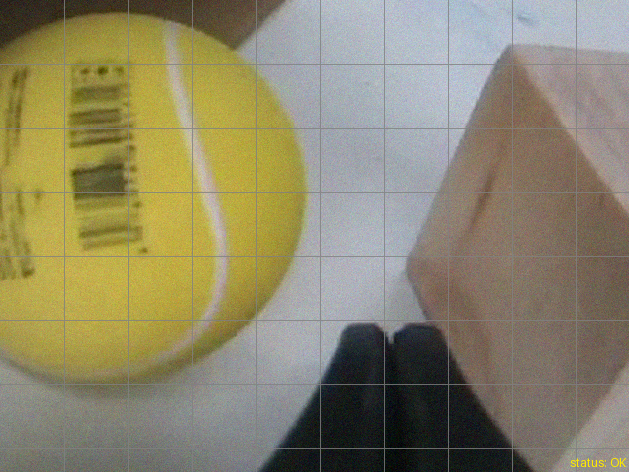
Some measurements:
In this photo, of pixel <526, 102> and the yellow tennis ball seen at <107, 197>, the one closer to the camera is the yellow tennis ball seen at <107, 197>.
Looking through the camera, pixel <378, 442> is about 88 mm away.
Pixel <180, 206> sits 125 mm from the camera.
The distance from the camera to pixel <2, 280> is 127 mm.
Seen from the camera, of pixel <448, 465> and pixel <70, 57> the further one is pixel <70, 57>.
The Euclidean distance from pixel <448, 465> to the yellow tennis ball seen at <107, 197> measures 63 mm.
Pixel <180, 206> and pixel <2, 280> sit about 26 mm from each other.
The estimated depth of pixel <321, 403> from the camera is 95 mm.
